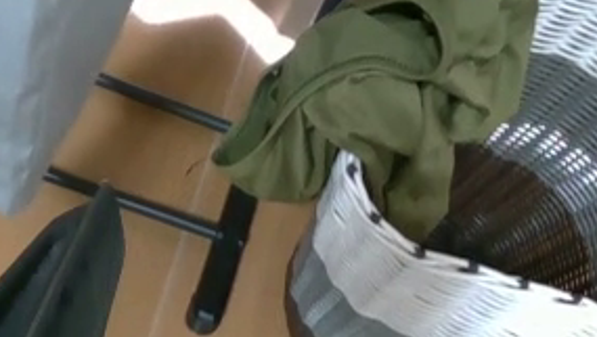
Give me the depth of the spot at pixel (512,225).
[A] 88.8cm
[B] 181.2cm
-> A
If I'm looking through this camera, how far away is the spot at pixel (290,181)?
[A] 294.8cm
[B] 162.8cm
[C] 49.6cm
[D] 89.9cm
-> C
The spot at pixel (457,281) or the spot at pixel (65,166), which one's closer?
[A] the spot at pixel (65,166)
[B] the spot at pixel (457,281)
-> B
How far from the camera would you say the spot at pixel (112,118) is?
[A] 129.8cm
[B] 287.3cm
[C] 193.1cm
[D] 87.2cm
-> D
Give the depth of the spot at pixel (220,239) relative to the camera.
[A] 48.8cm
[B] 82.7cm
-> B
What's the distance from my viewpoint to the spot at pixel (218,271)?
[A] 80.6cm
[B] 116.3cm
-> A
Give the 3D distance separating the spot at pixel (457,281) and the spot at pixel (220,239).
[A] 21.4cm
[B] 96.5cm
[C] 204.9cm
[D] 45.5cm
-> D
